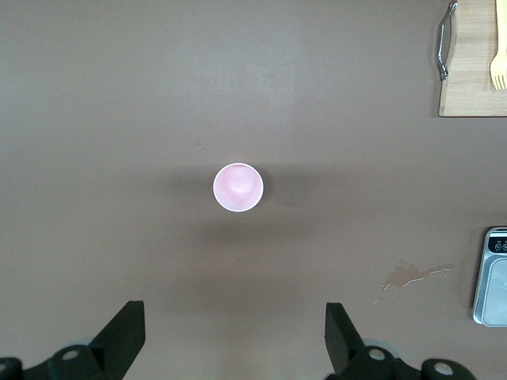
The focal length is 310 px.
Q: Based on the wrist camera image, which vertical direction must the end effector shift to point directly at the pink cup? up
How far past the fingertips, in the pointing direction, is the pink cup? 0.388m
